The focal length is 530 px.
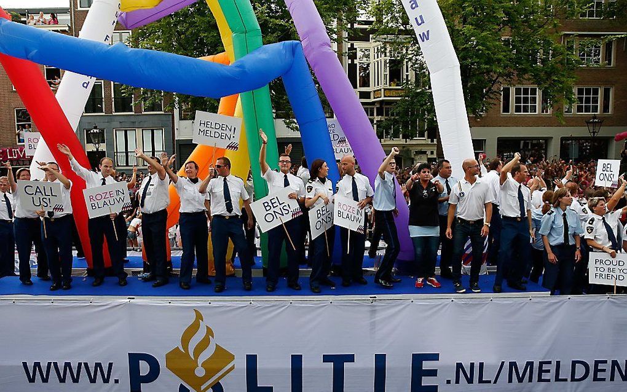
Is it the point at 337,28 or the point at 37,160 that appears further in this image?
the point at 337,28

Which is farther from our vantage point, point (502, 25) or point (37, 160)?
point (502, 25)

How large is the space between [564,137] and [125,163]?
26950 millimetres

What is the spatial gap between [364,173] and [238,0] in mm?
3017

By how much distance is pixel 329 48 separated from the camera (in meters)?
7.82

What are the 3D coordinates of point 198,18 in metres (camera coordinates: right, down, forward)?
(-3.64, -5.62, 16.81)

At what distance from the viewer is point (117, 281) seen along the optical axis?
7.49 metres

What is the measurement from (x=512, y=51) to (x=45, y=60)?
18603mm

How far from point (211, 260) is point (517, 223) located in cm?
431

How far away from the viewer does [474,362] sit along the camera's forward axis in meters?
5.07

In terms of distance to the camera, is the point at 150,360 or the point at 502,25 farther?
the point at 502,25

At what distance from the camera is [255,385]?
5.02m

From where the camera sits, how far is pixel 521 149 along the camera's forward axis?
3231 cm

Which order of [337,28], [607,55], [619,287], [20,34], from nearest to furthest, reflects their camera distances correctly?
1. [20,34]
2. [619,287]
3. [337,28]
4. [607,55]

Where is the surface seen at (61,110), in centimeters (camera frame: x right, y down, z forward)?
(-339, -115, 716)

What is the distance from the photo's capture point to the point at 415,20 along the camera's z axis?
8.24 m

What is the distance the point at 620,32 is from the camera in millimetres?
30578

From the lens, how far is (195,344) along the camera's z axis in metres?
5.00

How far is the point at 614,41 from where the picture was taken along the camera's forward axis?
100 ft

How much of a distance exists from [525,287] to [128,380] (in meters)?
5.06

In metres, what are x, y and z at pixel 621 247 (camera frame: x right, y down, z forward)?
(4.07, 0.69, 7.05)

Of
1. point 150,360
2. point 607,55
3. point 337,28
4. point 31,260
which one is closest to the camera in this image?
point 150,360

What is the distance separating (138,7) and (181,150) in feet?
82.8
